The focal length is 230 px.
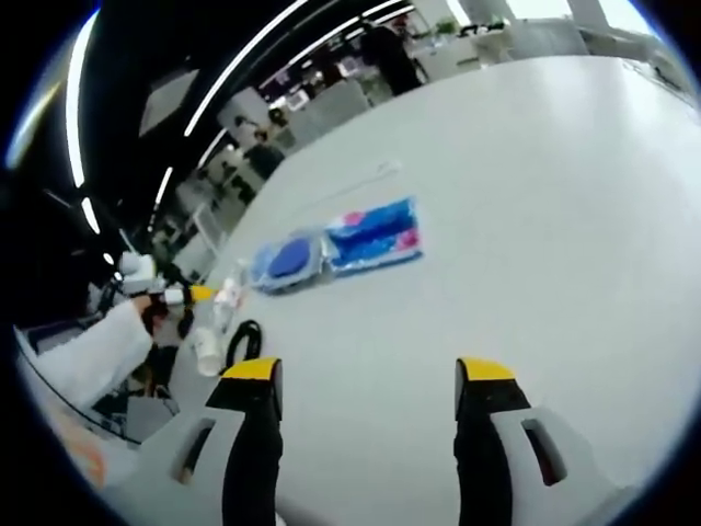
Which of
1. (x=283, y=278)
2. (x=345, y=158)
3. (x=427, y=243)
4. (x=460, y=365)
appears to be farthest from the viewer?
(x=345, y=158)

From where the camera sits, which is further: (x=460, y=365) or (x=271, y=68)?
(x=271, y=68)

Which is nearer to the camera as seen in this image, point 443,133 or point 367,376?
point 367,376

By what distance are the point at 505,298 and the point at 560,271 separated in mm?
60

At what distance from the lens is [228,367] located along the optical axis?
0.314 m

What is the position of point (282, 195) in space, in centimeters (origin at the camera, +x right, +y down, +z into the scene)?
(-25.9, -19.8, 70.3)

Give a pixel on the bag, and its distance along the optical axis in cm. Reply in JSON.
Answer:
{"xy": [329, 250], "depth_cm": 31.4}

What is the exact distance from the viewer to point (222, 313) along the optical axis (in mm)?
405

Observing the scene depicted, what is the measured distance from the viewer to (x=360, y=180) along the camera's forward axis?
444 millimetres

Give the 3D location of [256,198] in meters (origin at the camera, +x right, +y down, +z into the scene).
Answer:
(-0.462, -0.254, 0.924)

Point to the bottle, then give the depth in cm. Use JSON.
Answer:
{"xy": [227, 298], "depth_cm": 40.2}

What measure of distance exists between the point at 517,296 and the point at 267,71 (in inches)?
181.28

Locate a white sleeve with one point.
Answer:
(93, 362)

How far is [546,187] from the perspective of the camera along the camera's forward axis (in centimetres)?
19.8

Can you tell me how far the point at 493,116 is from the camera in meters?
0.333

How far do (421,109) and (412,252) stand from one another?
1.643 ft

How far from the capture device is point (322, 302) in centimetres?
29.5

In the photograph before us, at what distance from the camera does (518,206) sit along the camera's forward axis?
0.688 ft

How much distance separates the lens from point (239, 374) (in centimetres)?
7.8

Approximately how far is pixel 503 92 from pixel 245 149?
383.6 cm
